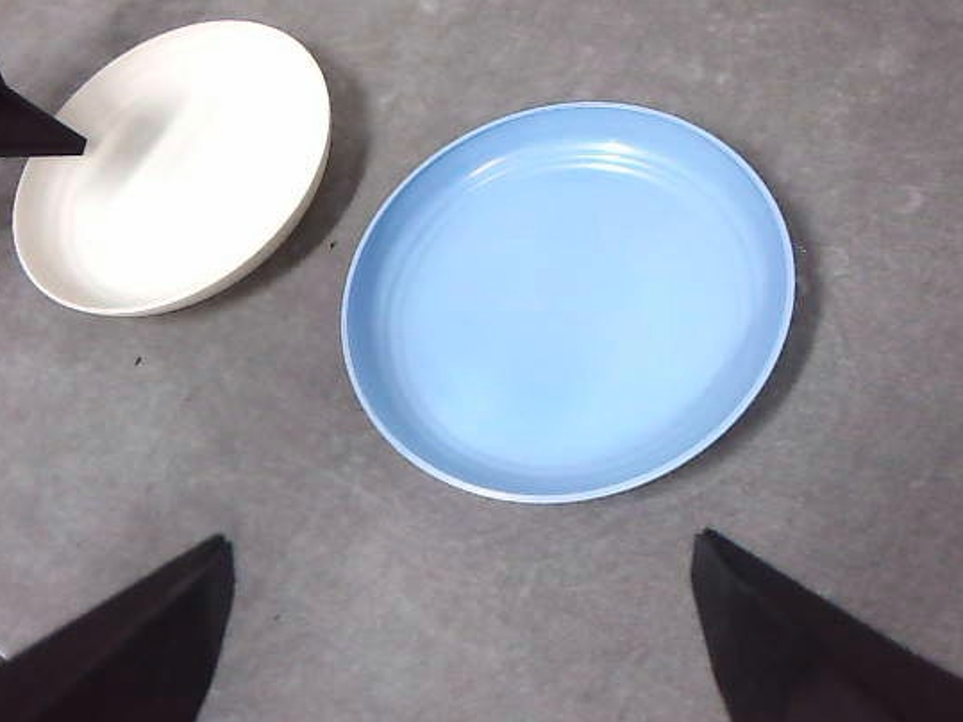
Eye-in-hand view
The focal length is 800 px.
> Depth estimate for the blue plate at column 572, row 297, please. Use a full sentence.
The camera is separated from the blue plate at column 572, row 297 by 37.4 centimeters.
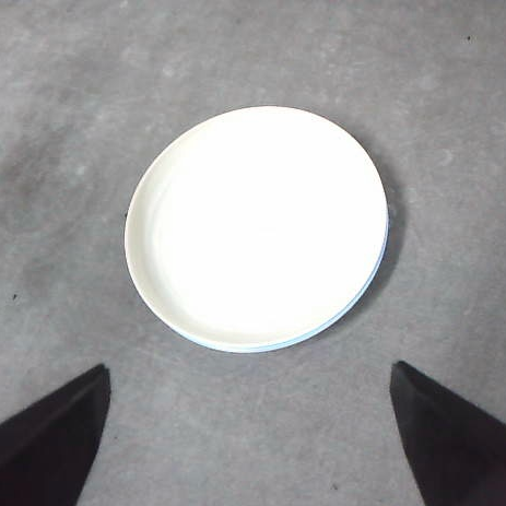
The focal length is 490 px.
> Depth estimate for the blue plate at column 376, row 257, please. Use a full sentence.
The camera is separated from the blue plate at column 376, row 257 by 34.8 centimeters.
